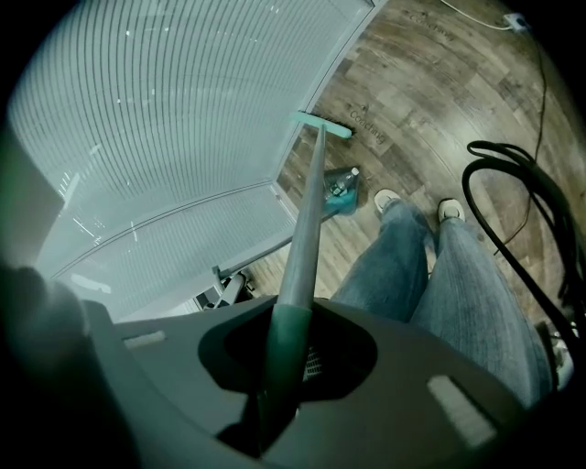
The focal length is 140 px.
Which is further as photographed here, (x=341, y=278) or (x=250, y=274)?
(x=250, y=274)

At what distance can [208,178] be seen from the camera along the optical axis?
67.1cm

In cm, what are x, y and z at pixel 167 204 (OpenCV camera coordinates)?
(-69.8, -14.2, 59.8)

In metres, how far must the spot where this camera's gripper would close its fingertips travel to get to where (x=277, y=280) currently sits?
1.866

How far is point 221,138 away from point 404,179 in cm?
83.5

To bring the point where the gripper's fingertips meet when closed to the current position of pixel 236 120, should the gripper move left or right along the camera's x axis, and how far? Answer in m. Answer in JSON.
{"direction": "left", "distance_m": 0.248}

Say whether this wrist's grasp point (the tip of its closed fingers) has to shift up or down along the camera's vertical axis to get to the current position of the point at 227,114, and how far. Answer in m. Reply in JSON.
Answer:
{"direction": "up", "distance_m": 0.537}

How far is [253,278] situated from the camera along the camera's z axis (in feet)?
8.906

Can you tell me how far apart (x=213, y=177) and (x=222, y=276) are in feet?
2.055

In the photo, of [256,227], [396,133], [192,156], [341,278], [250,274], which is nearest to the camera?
[396,133]

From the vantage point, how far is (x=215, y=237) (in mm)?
710

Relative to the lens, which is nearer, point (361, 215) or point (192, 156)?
point (192, 156)

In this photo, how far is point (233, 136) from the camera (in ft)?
1.828

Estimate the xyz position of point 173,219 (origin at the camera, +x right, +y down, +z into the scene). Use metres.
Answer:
(-0.684, -0.063, 0.639)

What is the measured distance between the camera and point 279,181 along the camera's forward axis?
1.062m

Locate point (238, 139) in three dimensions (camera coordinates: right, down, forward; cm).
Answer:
(-27.6, -45.3, 59.1)

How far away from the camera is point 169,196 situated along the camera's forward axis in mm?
574

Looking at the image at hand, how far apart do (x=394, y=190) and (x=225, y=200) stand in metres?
0.948

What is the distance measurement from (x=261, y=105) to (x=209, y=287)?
887mm

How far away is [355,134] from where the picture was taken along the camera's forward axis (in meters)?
0.543

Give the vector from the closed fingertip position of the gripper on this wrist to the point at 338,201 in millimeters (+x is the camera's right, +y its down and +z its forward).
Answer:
(233, -203, 574)

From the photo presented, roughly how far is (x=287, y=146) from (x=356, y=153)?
455 mm

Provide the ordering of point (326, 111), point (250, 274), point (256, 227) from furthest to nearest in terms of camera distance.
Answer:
point (250, 274) > point (256, 227) > point (326, 111)

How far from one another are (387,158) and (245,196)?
0.860 m

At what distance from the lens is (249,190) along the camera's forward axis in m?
0.959

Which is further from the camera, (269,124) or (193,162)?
(269,124)

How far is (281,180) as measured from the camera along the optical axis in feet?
3.405
